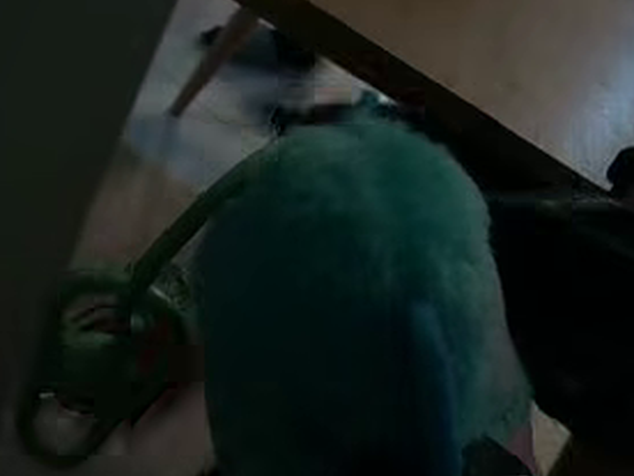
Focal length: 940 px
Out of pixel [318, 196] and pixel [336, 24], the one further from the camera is pixel [336, 24].
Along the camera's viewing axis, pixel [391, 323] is 4 in out.
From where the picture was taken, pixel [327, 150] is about 4 in away.
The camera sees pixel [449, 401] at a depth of 4 in.
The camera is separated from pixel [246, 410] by 4 in.
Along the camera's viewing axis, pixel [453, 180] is 4 in out.
